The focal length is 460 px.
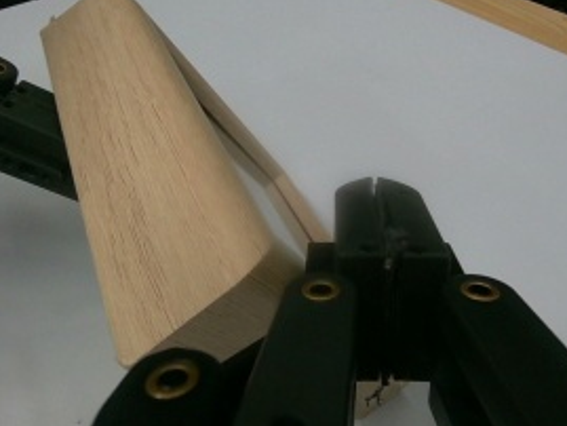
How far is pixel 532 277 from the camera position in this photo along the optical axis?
19.8 cm

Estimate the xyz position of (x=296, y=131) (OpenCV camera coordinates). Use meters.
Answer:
(0.008, -0.049, 0.275)

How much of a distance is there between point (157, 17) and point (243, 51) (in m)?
0.096

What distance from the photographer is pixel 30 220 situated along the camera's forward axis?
0.249 metres

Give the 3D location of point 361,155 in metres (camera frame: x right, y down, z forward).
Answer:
(0.045, -0.033, 0.258)

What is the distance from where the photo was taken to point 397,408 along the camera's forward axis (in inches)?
6.68

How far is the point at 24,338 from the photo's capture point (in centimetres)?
20.6

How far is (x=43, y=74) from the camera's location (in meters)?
0.337

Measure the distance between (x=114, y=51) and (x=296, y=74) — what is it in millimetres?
221

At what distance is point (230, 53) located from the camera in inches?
13.32

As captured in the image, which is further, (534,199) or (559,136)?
(559,136)

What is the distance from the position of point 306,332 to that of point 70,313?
0.589ft

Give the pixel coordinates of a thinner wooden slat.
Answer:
(251,152)

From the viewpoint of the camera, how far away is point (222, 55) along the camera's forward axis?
338mm

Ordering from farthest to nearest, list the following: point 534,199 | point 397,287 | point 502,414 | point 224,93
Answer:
point 224,93
point 534,199
point 397,287
point 502,414

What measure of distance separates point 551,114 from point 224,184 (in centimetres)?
26.4

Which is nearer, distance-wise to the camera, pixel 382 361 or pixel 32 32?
pixel 382 361

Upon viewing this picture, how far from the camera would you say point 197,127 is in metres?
0.086
